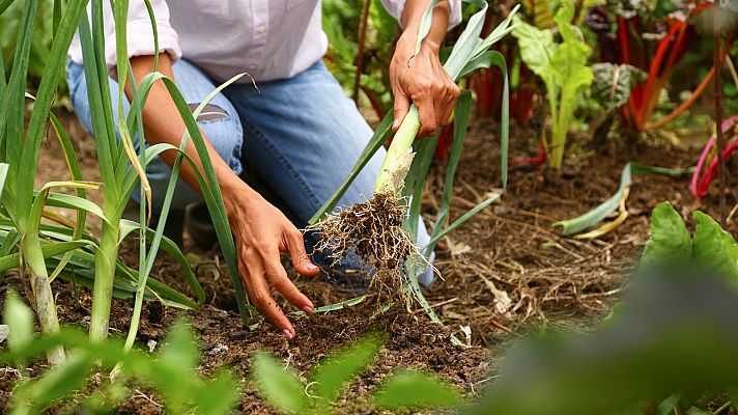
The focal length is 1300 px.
<question>Which is at a greater distance from the camera, the blue jeans at (268,137) or the plant stem at (41,293)?</question>
<answer>the blue jeans</answer>
<question>Does a 0.05 meters opening suffice to grasp the clump of dirt at (371,242) across its width?</question>
<answer>no</answer>
<question>Can you tell how far the clump of dirt at (371,242) is from the camera?</question>
<answer>about 1.34 meters</answer>
